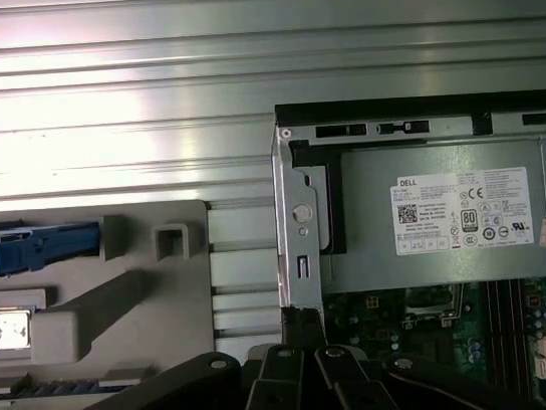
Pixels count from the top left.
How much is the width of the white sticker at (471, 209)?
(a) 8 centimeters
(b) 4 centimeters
b
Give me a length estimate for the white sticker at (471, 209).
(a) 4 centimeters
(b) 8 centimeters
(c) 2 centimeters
b
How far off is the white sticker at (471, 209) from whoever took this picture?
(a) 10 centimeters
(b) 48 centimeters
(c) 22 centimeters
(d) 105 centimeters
c
